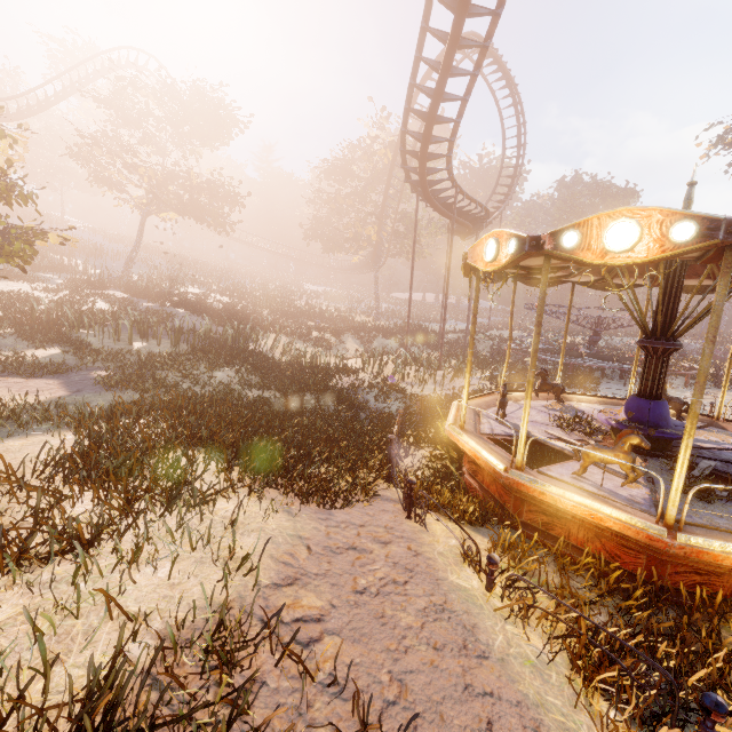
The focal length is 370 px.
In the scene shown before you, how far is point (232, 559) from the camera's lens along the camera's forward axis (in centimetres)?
404

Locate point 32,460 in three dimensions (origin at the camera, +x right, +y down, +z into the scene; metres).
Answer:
(-5.03, 1.42, 5.52)

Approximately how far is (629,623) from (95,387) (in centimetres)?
1171

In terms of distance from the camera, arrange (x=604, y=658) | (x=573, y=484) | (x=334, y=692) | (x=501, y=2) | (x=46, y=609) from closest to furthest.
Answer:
1. (x=334, y=692)
2. (x=46, y=609)
3. (x=604, y=658)
4. (x=573, y=484)
5. (x=501, y=2)

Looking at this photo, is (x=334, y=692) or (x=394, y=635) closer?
(x=334, y=692)

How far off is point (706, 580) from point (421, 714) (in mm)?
4303

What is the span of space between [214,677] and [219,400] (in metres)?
7.03

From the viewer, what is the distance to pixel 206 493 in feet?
17.1

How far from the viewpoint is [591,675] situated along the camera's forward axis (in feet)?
11.6

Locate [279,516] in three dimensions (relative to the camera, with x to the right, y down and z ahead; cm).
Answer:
(-122, 212, 516)

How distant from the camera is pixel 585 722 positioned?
315 centimetres

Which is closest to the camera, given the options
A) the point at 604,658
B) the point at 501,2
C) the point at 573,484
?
the point at 604,658

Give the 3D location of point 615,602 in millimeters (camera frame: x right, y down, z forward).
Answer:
(3313, 3131, 4852)

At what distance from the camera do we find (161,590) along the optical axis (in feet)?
11.3

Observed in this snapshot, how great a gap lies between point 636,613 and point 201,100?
33235mm

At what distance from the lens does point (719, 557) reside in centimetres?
414

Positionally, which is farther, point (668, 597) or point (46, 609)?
point (668, 597)

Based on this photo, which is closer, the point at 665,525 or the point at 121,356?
the point at 665,525

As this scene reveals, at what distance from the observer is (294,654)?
2.82 meters

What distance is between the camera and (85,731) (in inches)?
90.0

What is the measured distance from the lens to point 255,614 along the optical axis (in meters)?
3.42

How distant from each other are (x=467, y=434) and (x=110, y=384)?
9.24m

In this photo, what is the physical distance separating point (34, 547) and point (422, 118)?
647 inches
